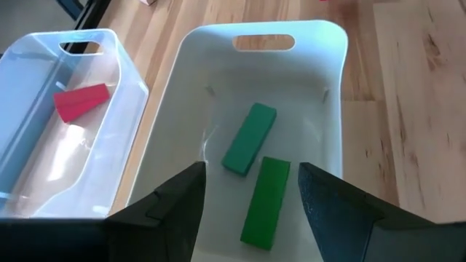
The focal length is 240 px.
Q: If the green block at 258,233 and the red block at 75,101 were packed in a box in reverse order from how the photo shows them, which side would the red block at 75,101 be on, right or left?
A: right
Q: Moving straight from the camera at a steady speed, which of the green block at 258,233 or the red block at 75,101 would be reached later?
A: the red block
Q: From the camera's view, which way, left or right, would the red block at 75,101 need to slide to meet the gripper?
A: right
